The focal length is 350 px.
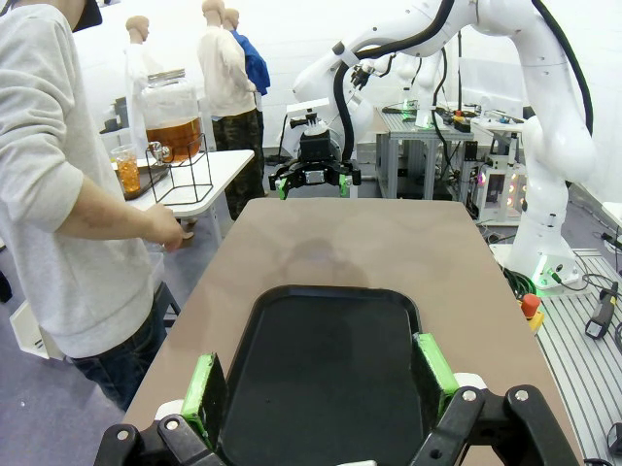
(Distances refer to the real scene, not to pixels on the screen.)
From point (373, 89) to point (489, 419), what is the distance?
13.967ft

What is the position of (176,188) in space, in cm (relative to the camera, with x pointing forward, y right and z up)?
(104.4, -45.0, 20.0)

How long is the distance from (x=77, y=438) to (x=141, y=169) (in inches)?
46.73

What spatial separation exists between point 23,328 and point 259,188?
1845mm

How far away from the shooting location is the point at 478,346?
1.599 feet

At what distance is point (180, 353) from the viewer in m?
0.490

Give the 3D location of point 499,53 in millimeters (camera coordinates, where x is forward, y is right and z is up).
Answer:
(3404, 2203, 2408)

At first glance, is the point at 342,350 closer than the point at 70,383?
Yes

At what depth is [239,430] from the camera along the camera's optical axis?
0.384 meters

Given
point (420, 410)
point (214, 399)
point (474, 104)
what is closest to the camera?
point (214, 399)

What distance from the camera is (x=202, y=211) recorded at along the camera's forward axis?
92.5cm

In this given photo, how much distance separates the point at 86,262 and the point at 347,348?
42.8cm

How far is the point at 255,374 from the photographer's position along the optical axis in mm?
460

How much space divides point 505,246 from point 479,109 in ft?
6.802

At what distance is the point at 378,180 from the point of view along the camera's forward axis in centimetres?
318.2

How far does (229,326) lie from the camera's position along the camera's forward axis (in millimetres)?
541

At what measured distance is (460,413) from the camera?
87mm

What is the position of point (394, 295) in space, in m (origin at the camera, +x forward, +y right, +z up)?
(0.579, 0.128, -0.075)

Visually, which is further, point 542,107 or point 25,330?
point 25,330

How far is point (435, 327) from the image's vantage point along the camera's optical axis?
53.0 cm

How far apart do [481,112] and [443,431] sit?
2.958 meters

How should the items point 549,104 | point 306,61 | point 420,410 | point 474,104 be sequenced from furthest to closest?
1. point 306,61
2. point 474,104
3. point 549,104
4. point 420,410
